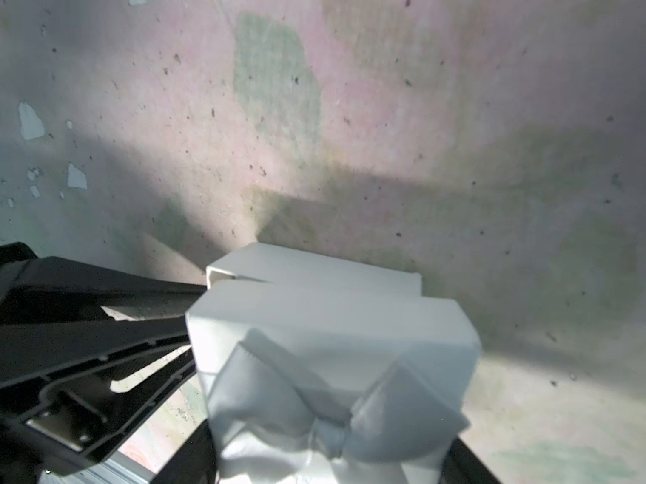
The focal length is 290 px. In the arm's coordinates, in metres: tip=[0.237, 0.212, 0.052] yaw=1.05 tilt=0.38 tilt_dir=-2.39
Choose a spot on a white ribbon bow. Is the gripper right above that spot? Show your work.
White ribbon bow: pixel (385, 427)
Where the gripper would land: (315, 427)
Gap right in the picture ≈ 0.023 m
Gap up in the picture ≈ 0.025 m
Picture right, in the arm's axes = (cos(yaw), sin(yaw)) = (cos(1.05), sin(1.05)) = (0.498, 0.867)
Picture up, in the arm's axes = (-sin(yaw), cos(yaw)) = (-0.867, 0.498)
Move = gap right × picture right + gap up × picture up = 0.023 × (0.498, 0.867) + 0.025 × (-0.867, 0.498) = (-0.010, 0.032) m
New position = tip + move = (0.237, 0.212) + (-0.010, 0.032) = (0.227, 0.244) m
Length of the move = √((-0.010)² + 0.032²) = 0.034 m
Lined up (within 0.02 m)? 0.034 ≥ 0.02, so no
